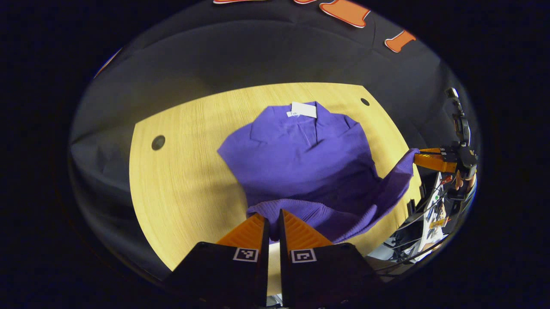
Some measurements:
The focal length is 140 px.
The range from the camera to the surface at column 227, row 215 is 0.278 meters.
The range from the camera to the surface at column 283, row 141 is 0.360 meters.
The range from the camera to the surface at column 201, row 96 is 0.389 meters.
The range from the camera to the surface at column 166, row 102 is 0.323 meters.
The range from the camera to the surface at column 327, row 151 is 0.356 meters.
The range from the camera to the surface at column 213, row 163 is 0.325 meters.
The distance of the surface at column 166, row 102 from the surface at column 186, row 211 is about 0.400 meters.
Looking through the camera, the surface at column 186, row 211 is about 0.263 meters away.
